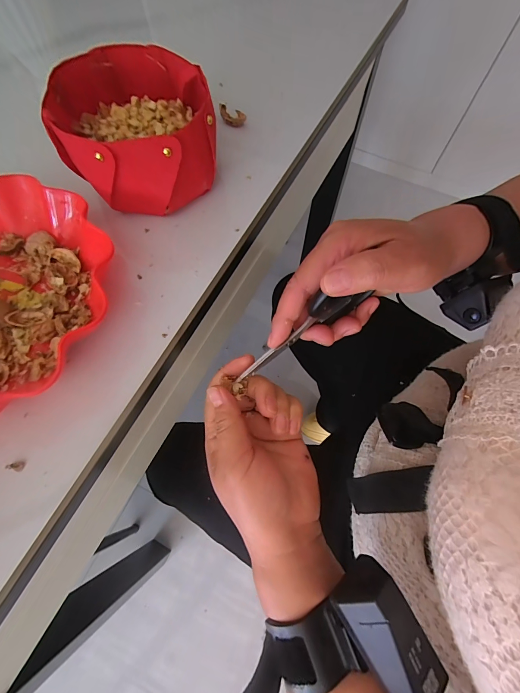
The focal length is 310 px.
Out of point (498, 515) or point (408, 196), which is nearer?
point (498, 515)

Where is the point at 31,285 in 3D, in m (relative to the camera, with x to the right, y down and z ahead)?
(-0.169, -0.045, 0.233)

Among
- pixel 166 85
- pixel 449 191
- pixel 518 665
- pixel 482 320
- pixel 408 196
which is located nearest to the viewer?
pixel 518 665

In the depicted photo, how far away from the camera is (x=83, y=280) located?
232 mm

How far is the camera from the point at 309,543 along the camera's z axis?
19.9 centimetres

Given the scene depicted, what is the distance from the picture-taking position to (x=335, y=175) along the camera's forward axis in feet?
2.084

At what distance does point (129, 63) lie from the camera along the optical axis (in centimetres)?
24.5

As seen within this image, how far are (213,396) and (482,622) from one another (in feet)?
0.543

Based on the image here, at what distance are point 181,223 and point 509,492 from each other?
26.9 cm

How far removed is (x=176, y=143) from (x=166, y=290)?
9.8cm

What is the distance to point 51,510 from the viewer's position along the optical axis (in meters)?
0.185

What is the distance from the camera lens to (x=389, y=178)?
53.71 inches

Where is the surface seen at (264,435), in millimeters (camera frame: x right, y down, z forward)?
(3, 66, 232)

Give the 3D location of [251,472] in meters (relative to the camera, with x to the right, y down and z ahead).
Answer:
(-0.005, 0.076, 0.189)

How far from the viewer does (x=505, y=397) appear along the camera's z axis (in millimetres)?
156

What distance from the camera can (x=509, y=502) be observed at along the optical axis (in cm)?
13.2

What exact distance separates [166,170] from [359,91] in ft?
1.441

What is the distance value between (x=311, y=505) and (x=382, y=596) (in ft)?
0.197

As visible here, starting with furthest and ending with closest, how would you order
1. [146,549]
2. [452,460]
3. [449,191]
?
1. [449,191]
2. [146,549]
3. [452,460]

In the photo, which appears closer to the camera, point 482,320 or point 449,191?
point 482,320

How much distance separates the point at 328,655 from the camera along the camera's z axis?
177 millimetres

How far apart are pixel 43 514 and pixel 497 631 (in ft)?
0.744

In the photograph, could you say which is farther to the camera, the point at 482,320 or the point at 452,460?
the point at 482,320
